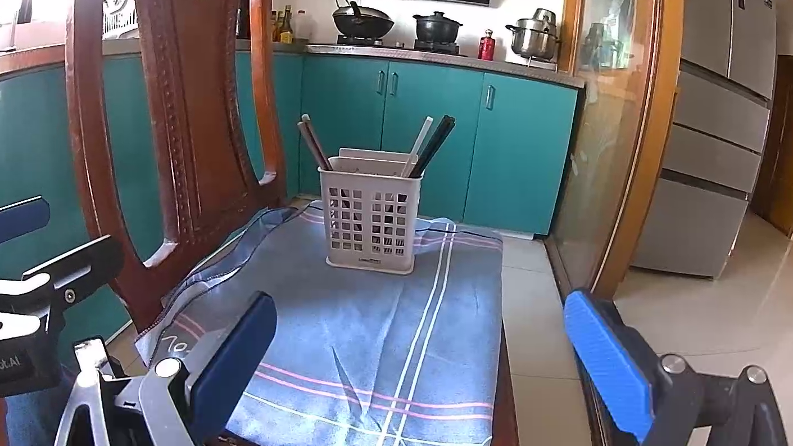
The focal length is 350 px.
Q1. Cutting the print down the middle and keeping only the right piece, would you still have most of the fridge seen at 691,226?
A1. Yes

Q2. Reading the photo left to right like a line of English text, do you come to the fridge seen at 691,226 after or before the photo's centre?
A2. After

